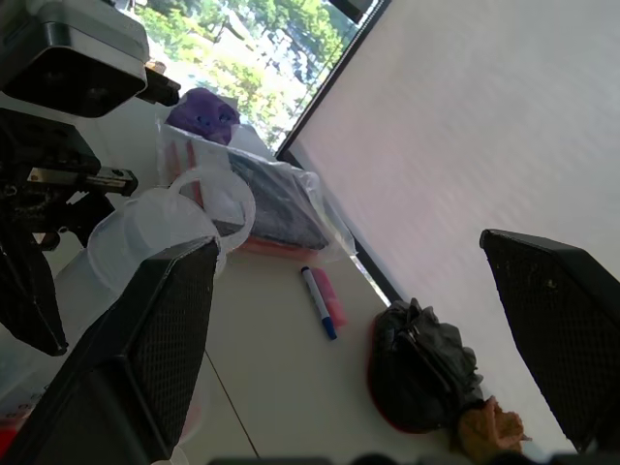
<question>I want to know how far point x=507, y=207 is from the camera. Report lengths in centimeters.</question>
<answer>72.1</answer>
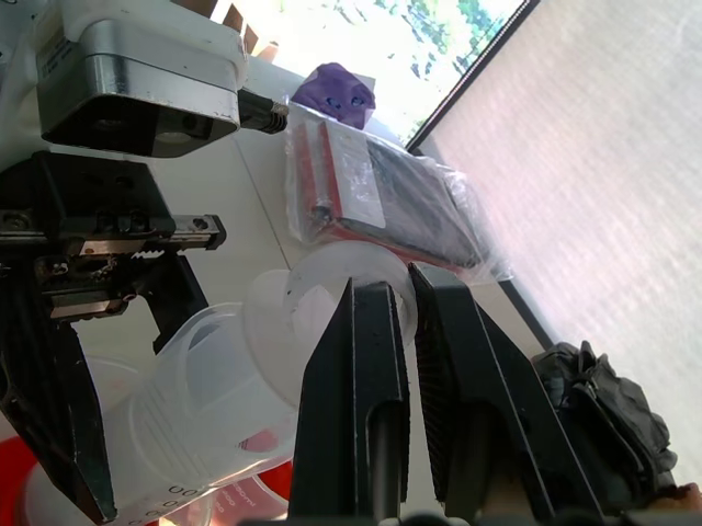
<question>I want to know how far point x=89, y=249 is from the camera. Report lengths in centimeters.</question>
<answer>12.9</answer>
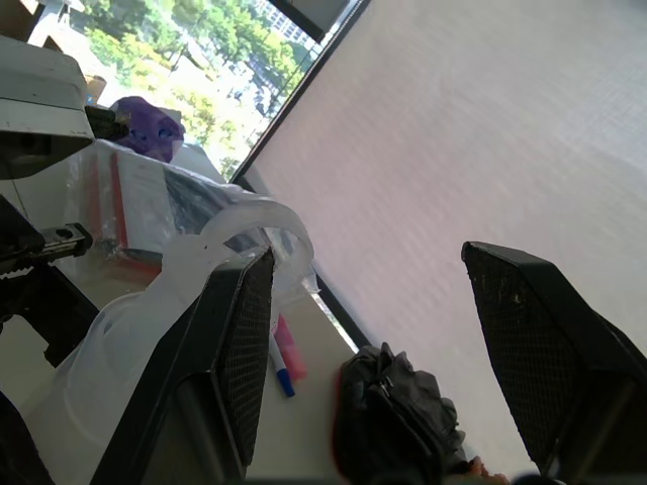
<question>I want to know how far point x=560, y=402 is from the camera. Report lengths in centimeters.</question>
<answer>6.4</answer>
